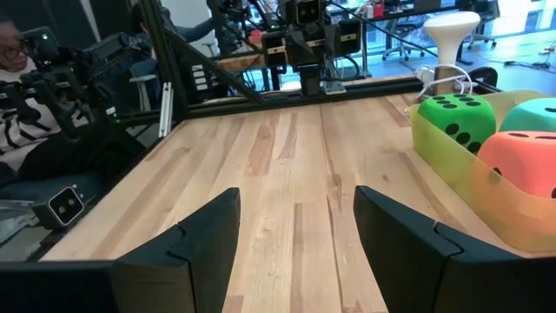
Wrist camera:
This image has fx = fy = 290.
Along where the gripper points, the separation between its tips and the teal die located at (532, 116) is 22.6 cm.
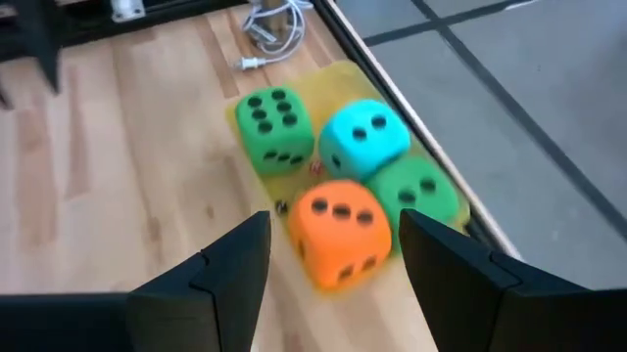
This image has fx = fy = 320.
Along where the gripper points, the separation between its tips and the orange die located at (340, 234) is 15.5 cm.
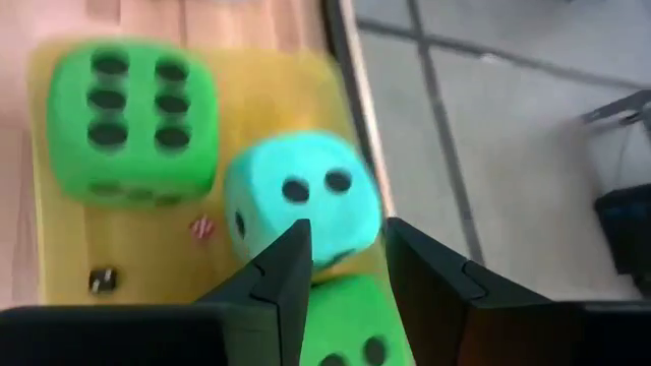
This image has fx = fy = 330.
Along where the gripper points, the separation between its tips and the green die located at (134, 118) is 7.1 cm.
